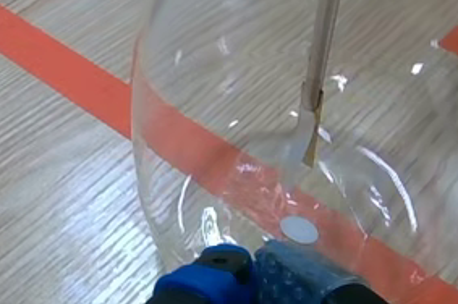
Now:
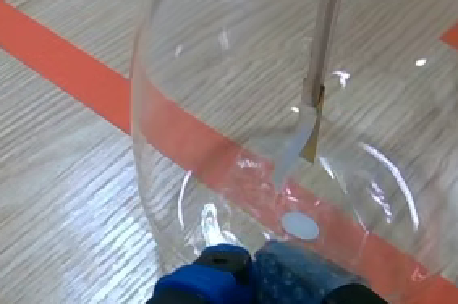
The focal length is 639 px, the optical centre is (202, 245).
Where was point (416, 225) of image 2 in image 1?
[415, 228]
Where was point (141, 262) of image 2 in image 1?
[142, 266]
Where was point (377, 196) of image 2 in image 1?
[376, 199]
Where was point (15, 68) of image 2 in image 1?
[15, 74]
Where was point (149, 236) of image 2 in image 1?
[150, 240]
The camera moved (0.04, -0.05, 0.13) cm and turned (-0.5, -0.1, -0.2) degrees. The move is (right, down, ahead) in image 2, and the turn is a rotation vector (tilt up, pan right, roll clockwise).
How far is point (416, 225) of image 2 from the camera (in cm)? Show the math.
In image 1: (415, 228)
Lens distortion: small
Corrected for the turn = (415, 228) rotated by (0.5, 0.1, 0.2) degrees = (416, 223)
Parallax in y = 223 - 225 = -2 px, too small to triangulate
Estimated depth ~ 19.4 cm
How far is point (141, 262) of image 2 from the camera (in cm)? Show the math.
In image 1: (142, 266)
Lens distortion: small
Corrected for the turn = (142, 266) rotated by (0.5, 0.1, 0.2) degrees = (143, 260)
Parallax in x = 143 - 141 = 2 px, too small to triangulate
Estimated depth ~ 19.3 cm
